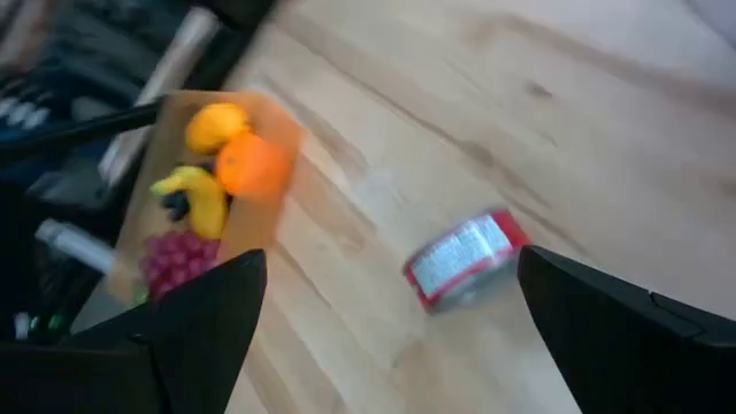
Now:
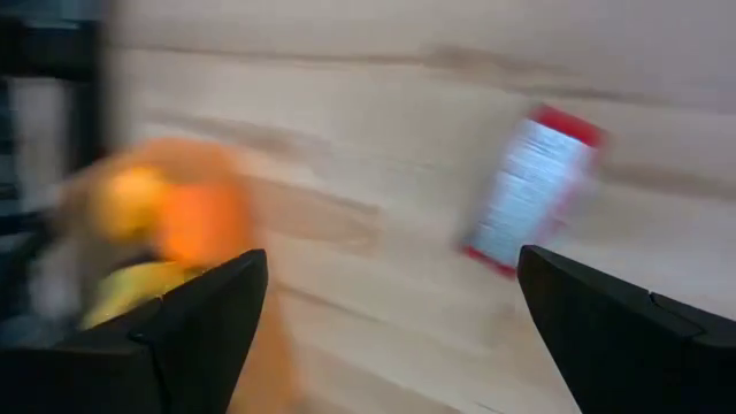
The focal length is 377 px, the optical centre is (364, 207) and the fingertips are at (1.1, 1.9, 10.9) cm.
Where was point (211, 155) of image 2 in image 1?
[287, 127]
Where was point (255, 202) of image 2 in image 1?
[297, 176]
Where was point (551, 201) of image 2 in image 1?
[469, 265]
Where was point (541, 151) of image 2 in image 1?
[480, 231]
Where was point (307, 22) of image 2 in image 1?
[403, 77]
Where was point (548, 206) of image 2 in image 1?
[467, 267]
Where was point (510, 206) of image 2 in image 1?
[444, 254]
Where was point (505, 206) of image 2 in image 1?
[442, 253]
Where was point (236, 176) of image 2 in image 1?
[295, 151]
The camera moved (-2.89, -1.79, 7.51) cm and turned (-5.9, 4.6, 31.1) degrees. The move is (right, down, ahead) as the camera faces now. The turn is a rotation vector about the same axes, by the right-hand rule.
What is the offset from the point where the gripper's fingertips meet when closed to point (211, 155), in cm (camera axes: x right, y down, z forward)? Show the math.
Same point in image 1: (287, 127)
Lens distortion: small
Corrected for the turn = (287, 127) rotated by (5.9, -4.6, -31.1) degrees = (212, 147)
Shift in y = 147 - 155 = -8 px, too small to triangulate
Estimated depth: about 31.5 cm
Right of the camera = (x - centre x) * depth / focal length = (211 - 364) * 31.5 / 377 = -12.8 cm
Down from the camera = (y - centre y) * depth / focal length = (155 - 207) * 31.5 / 377 = -4.3 cm
Offset = (right, down, depth) - fingertips = (-12.8, -4.3, 31.5) - (1.1, 1.9, 10.9) = (-13.9, -6.2, 20.6) cm
Between the fingers? no
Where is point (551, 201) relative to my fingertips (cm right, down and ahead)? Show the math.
Same point in image 1: (469, 265)
Lens distortion: small
Corrected for the turn = (469, 265) rotated by (5.9, -4.6, -31.1) degrees = (442, 174)
Shift in x = 442 - 551 = -109 px
Pixels from centre = 442 - 364 = 78 px
Depth = (focal length * move right - pixels from centre * move ahead) / shift = (377 * (-2.89) - 78 * 7.51) / (-109) = (-1089.53 - 585.78) / (-109) = -1675.31 / (-109) = 15.4 cm
Right of the camera = (x - centre x) * depth / focal length = (551 - 364) * 15.4 / 377 = 7.6 cm
Down from the camera = (y - centre y) * depth / focal length = (201 - 207) * 15.4 / 377 = -0.2 cm
Offset = (right, down, depth) - fingertips = (7.6, -0.2, 15.4) - (1.1, 1.9, 10.9) = (6.5, -2.1, 4.5) cm
Between the fingers? no
